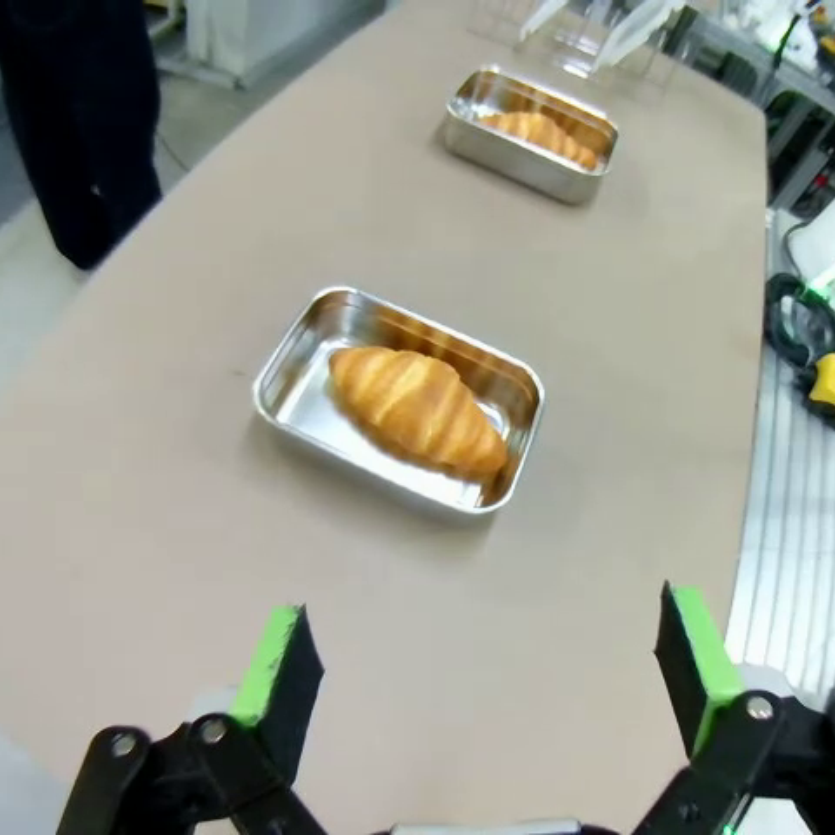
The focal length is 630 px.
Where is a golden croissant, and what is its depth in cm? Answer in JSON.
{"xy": [413, 404], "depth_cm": 43.7}
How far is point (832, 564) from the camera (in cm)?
69.4
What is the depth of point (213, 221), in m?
0.518
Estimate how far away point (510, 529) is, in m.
0.456
